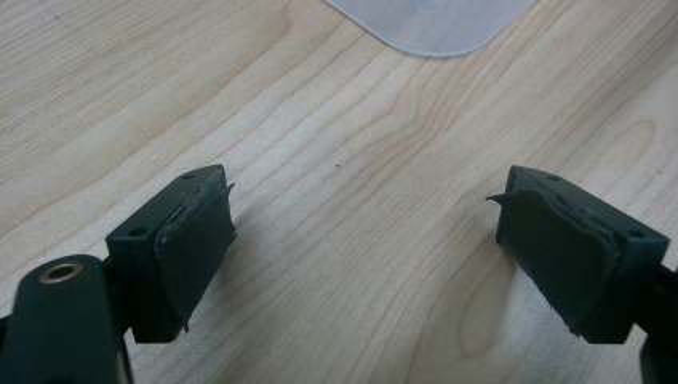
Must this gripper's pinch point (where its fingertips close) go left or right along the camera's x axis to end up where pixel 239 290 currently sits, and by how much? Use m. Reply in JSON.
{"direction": "left", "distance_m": 0.037}

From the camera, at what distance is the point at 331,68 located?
0.420ft

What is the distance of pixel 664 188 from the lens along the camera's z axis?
0.355 ft

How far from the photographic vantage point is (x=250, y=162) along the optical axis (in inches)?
4.38

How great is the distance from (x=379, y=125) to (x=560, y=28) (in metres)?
0.09

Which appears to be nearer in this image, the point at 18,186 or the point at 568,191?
the point at 568,191

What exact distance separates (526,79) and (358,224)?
84 mm

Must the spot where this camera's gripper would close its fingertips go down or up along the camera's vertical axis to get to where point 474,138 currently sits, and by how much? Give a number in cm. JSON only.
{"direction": "up", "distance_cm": 2.0}

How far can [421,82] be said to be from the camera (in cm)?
12.5

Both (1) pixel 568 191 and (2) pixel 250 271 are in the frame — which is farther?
(2) pixel 250 271

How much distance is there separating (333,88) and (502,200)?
0.224ft

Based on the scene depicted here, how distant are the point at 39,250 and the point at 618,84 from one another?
0.20 metres

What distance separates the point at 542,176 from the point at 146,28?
0.15 meters

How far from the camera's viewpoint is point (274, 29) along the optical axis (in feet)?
0.45

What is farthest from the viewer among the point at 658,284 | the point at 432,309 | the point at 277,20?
the point at 277,20

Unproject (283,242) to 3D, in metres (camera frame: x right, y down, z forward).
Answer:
(-0.016, 0.014, 0.100)

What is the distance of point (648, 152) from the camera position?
11.4cm

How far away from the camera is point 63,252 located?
9.9cm

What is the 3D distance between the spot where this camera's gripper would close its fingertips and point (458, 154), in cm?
3.2

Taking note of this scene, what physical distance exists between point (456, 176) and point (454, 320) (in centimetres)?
4.3

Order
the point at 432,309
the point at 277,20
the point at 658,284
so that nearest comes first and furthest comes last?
the point at 658,284
the point at 432,309
the point at 277,20

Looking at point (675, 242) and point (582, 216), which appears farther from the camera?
point (675, 242)

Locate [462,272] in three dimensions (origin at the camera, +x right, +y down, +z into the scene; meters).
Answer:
(0.035, 0.023, 0.097)

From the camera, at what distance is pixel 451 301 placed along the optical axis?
0.09 metres

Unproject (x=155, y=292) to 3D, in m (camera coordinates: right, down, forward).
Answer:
(-0.033, 0.018, 0.062)

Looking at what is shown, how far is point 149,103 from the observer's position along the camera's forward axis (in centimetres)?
12.1

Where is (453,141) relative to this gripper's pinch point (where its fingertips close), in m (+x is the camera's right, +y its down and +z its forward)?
(0.028, -0.019, 0.003)
